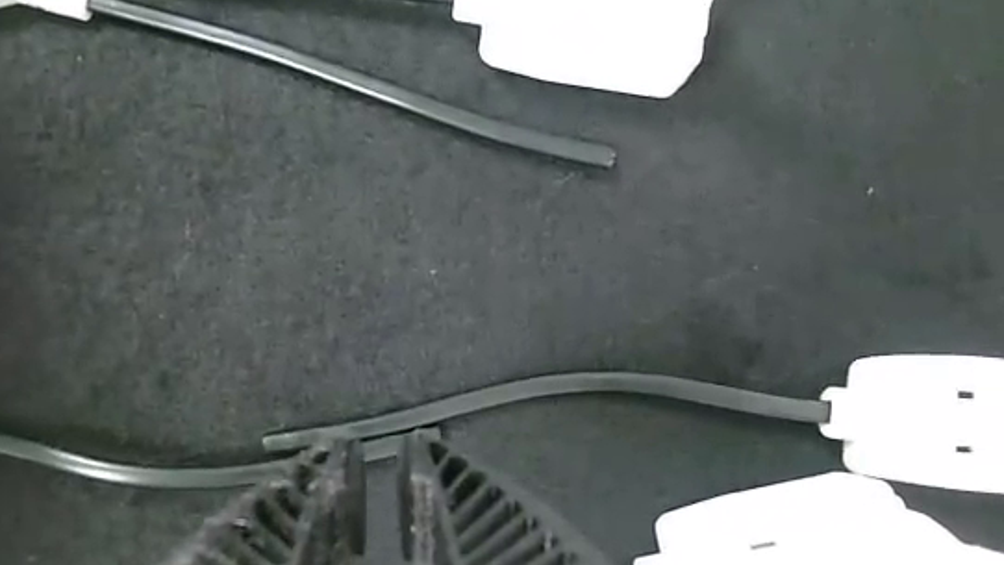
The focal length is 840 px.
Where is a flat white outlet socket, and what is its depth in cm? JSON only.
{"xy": [940, 426], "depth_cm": 18.0}
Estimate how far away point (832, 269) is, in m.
0.198
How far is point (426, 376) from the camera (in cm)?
19.8
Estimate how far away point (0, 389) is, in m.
0.199
